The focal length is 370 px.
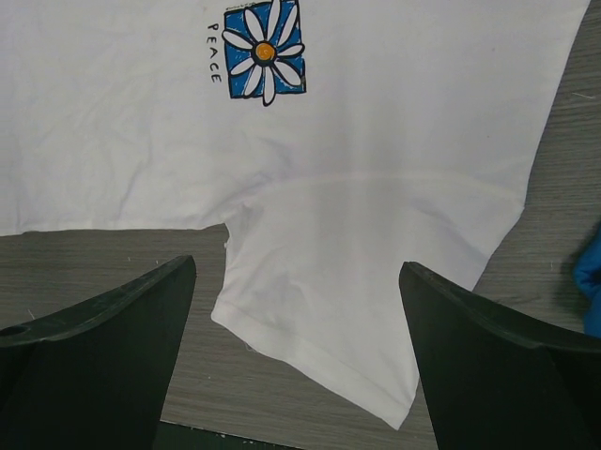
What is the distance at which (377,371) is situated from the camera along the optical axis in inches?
11.93

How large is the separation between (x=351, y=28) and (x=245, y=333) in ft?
0.891

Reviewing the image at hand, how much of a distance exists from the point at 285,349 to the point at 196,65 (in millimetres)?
263

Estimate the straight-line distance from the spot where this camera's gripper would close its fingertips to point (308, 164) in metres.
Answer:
0.166

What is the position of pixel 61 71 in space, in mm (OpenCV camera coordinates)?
(-244, -156, 370)

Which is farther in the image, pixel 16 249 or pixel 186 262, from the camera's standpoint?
pixel 16 249

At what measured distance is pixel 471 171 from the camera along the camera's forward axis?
0.864 feet

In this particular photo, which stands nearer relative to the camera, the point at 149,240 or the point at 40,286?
the point at 149,240

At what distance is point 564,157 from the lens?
0.244 meters

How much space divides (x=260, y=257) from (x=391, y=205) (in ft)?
0.395

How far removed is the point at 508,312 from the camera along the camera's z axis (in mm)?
91

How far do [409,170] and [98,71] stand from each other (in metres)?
0.311

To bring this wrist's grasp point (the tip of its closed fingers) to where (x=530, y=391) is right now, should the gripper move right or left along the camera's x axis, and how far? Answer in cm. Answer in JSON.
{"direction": "right", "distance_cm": 4.4}

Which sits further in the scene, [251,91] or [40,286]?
[40,286]

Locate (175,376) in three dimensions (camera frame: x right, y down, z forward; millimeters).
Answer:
(-129, 155, 372)

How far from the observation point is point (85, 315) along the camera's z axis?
0.085 m

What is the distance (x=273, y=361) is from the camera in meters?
0.334

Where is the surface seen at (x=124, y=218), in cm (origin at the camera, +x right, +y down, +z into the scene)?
(-17.7, -0.6, 36.5)

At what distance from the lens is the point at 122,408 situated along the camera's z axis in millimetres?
91

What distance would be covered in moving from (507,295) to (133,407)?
0.258 metres

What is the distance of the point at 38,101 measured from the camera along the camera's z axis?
15.13 inches

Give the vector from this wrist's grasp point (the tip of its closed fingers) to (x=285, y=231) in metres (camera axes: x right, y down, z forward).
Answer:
(-0.012, -0.012, 0.164)

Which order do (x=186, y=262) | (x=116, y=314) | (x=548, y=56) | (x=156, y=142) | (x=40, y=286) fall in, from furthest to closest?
(x=40, y=286)
(x=156, y=142)
(x=548, y=56)
(x=186, y=262)
(x=116, y=314)

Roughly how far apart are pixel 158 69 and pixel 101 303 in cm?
30.1

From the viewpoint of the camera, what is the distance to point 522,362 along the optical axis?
0.221 feet

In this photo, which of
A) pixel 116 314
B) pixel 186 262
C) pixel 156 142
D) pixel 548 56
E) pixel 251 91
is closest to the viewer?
pixel 116 314

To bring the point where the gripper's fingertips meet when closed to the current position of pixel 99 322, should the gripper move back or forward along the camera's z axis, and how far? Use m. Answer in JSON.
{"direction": "back", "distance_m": 0.068}
